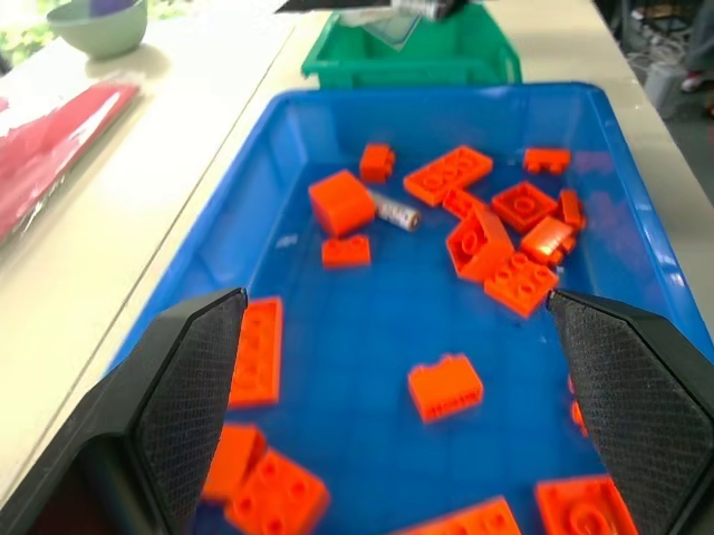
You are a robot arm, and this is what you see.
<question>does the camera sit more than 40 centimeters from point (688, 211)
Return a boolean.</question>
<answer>False</answer>
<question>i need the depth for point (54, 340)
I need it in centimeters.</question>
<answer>About 27.1 centimeters</answer>
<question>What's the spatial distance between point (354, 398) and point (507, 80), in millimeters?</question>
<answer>About 272 millimeters</answer>
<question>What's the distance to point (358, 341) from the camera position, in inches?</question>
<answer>About 9.3 inches</answer>
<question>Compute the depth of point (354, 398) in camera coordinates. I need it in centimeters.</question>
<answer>About 21.5 centimeters</answer>
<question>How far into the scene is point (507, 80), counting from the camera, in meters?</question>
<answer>About 0.338 meters</answer>
